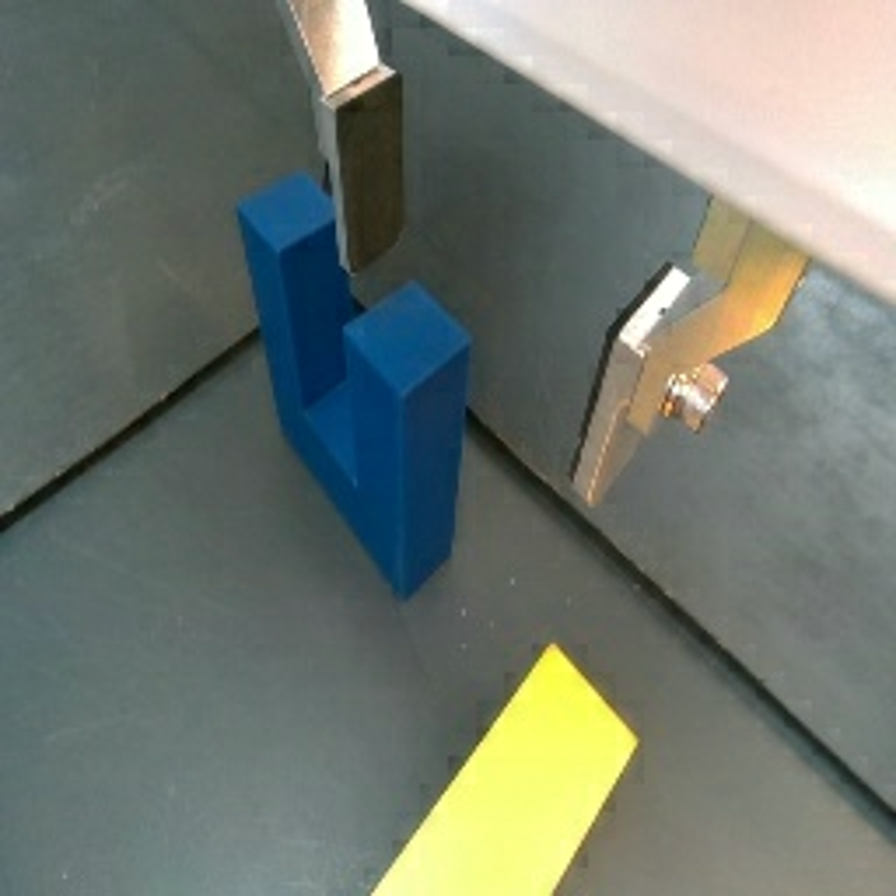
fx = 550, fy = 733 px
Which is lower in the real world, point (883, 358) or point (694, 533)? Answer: Point (694, 533).
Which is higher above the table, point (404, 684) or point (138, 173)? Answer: Point (138, 173).
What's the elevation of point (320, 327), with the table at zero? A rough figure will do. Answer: 65 mm.
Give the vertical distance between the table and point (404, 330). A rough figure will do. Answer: 99 mm.
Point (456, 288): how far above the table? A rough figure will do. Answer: 35 mm.
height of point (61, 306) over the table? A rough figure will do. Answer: 45 mm.
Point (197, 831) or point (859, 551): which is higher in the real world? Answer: Point (859, 551).
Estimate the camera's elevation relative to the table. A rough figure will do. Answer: 220 mm.
